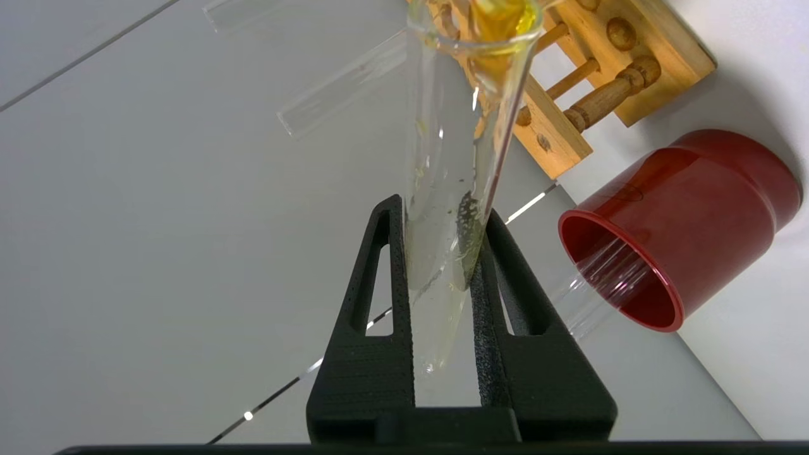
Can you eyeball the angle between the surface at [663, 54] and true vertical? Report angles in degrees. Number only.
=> 84
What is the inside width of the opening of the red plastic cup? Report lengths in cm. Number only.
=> 7.2
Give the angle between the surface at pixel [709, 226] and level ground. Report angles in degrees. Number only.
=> 87
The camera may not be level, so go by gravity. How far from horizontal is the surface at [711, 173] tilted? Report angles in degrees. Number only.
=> 89
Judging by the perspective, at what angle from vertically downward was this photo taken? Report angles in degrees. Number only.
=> 85
